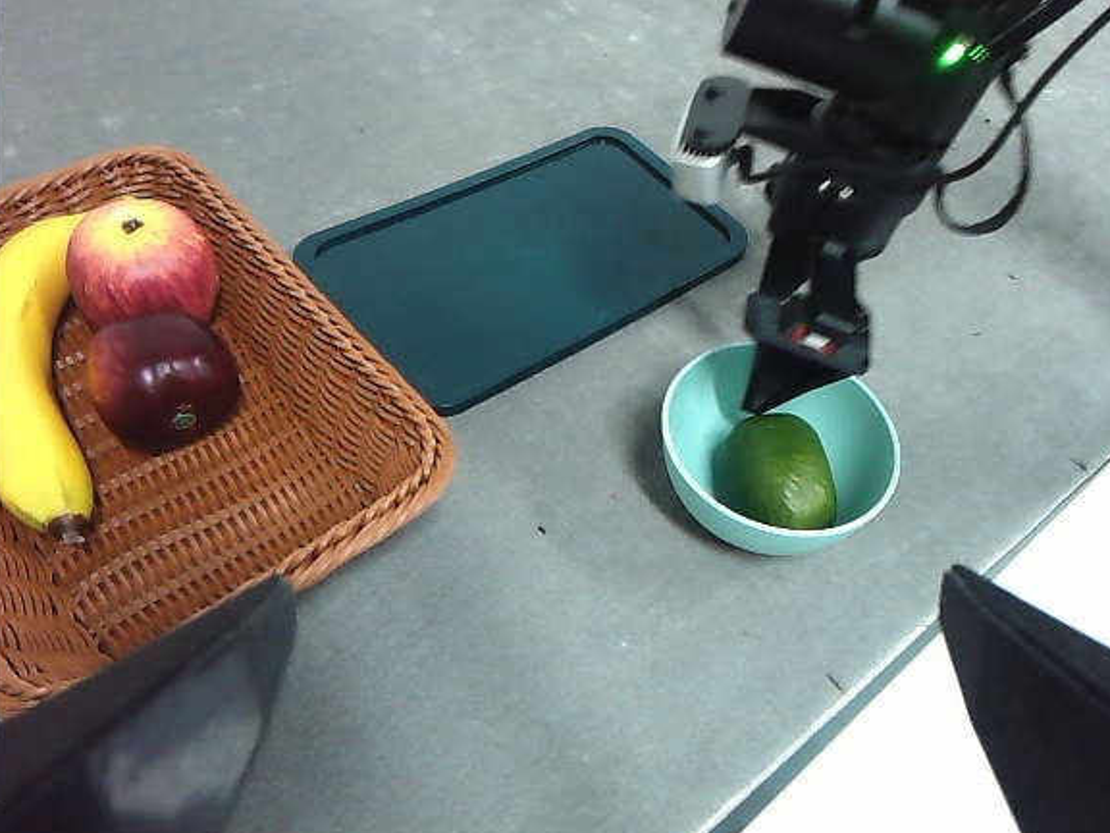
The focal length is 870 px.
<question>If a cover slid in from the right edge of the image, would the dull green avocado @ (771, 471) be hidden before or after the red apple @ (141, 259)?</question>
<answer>before</answer>
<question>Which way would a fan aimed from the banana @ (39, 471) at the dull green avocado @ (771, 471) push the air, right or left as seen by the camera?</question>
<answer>right</answer>
